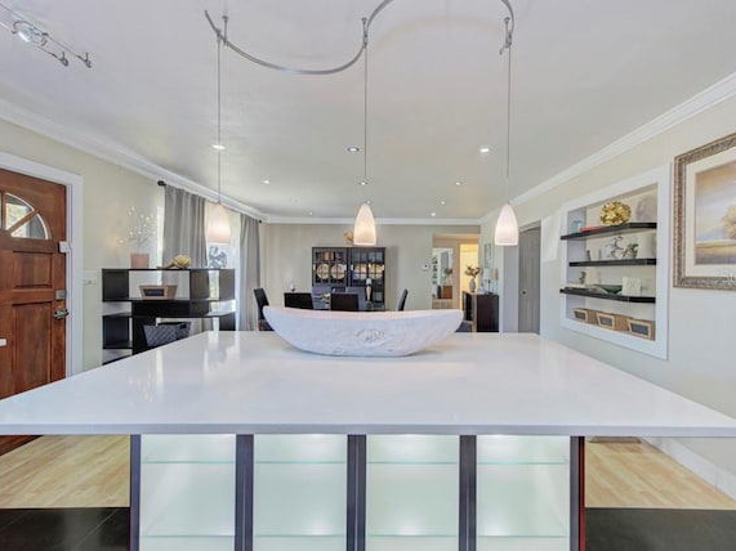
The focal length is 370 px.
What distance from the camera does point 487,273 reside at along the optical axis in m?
7.00

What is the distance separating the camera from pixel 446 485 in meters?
1.17

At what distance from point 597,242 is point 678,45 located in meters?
2.14

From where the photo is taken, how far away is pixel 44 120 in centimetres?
278

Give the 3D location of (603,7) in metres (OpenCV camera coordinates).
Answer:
(0.96, -1.08, 1.45)

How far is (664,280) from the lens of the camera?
2498 millimetres

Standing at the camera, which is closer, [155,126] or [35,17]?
[35,17]

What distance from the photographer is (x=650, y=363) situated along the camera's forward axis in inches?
104

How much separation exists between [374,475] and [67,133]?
3.41 metres

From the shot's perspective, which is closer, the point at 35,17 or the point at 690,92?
the point at 35,17

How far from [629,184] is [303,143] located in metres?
2.68

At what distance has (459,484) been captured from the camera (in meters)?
1.13

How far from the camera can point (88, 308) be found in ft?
10.9

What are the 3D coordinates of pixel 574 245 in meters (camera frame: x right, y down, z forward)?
(2.14, -0.31, 3.74)

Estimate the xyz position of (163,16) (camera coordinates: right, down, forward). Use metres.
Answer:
(-0.87, -1.11, 1.62)

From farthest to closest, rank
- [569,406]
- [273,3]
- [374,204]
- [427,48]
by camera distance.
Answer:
1. [374,204]
2. [427,48]
3. [273,3]
4. [569,406]

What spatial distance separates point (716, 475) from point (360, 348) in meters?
2.31

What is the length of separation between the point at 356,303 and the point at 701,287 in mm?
3372

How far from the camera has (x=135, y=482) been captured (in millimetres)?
1228

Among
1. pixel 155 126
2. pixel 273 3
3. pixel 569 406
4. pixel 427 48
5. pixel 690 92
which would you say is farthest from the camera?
pixel 155 126

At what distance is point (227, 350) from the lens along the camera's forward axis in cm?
185

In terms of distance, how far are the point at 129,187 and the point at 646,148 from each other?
460 cm

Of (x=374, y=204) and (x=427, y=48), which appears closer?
(x=427, y=48)
